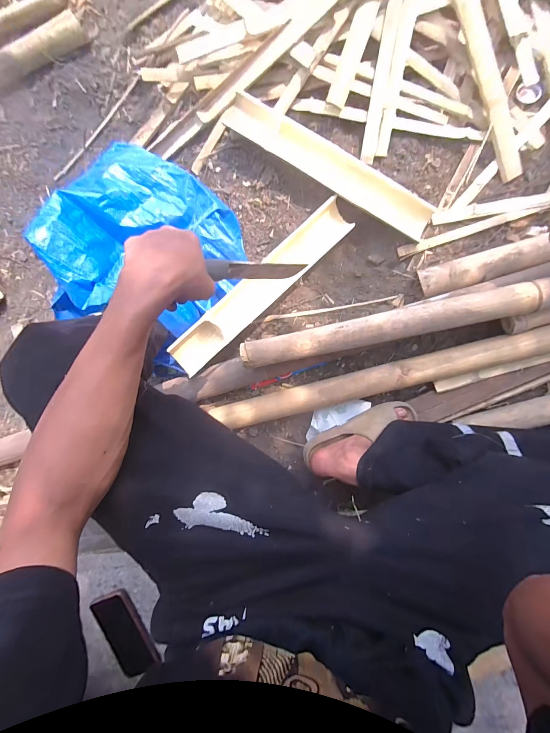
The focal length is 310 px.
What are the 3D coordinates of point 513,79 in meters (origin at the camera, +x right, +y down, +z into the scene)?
(0.517, -0.624, 0.673)

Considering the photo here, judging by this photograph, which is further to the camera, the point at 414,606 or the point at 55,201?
the point at 55,201

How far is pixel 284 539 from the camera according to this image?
36.9 centimetres

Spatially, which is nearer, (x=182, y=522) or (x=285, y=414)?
(x=182, y=522)

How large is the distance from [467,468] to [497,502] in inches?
2.37

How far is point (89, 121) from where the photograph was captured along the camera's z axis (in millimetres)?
790

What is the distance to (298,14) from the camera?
632mm

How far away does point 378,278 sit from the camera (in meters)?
0.752

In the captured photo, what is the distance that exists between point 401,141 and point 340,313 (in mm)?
415

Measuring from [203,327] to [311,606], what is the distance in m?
0.553

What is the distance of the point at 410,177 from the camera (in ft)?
2.393

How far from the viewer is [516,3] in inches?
25.20

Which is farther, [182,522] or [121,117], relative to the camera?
[121,117]

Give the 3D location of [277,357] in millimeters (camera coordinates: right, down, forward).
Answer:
(5, -19, 651)

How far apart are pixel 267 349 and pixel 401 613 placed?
0.463 m

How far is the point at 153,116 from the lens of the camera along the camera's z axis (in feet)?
2.469

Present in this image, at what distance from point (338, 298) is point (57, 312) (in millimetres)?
672

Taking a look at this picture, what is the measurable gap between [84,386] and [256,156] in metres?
0.710

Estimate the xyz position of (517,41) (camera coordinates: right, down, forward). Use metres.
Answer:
(0.484, -0.649, 0.619)

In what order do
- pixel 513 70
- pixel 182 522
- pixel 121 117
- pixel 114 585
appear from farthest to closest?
1. pixel 121 117
2. pixel 513 70
3. pixel 114 585
4. pixel 182 522

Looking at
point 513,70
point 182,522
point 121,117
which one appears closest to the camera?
point 182,522

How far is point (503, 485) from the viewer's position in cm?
42.5

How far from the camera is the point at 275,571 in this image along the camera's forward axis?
36.6cm
